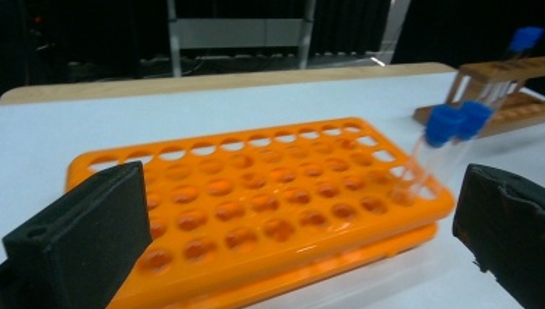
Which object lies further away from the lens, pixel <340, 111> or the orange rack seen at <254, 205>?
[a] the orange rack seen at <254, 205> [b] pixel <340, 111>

[b]

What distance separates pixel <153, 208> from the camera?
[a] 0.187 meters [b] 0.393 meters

[a]

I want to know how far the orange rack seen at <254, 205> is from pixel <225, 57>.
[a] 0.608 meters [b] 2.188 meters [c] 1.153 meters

[b]

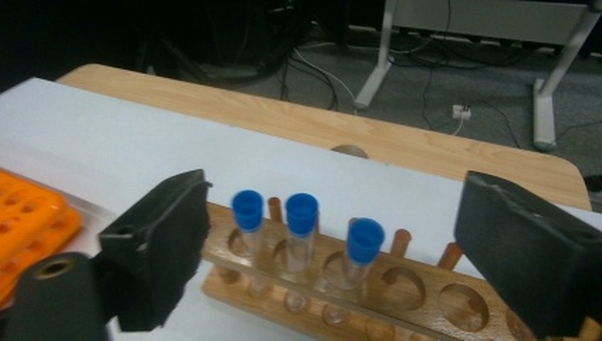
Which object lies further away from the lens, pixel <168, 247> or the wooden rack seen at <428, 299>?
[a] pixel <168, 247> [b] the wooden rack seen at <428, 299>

[b]

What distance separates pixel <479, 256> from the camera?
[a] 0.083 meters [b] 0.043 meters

[a]

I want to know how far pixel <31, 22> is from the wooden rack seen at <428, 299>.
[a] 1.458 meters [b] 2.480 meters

[a]

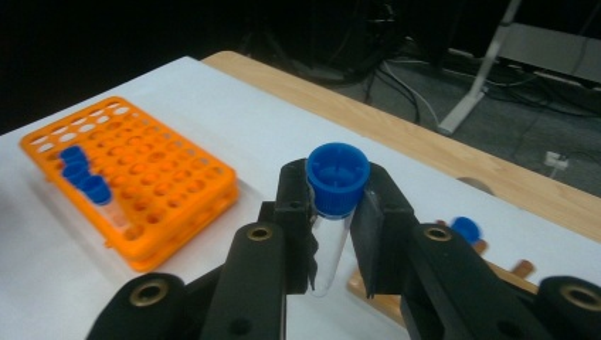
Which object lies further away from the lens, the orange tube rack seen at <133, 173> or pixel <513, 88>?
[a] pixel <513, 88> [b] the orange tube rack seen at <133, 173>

[a]

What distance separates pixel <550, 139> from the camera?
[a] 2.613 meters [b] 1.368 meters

[b]

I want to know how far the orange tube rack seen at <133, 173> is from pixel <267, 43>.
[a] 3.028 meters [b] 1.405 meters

[b]

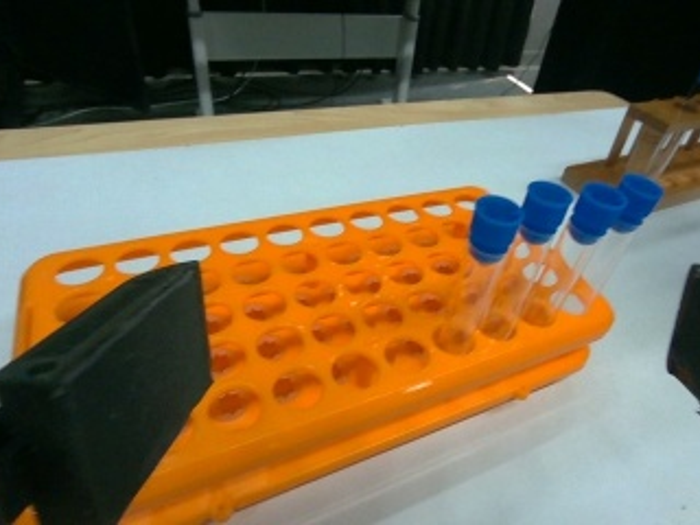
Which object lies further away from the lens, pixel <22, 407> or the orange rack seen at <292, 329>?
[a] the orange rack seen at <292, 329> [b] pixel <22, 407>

[a]

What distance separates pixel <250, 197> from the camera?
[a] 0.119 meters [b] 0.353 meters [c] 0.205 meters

[b]

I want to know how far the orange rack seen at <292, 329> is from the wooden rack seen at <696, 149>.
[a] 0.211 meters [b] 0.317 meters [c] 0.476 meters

[c]

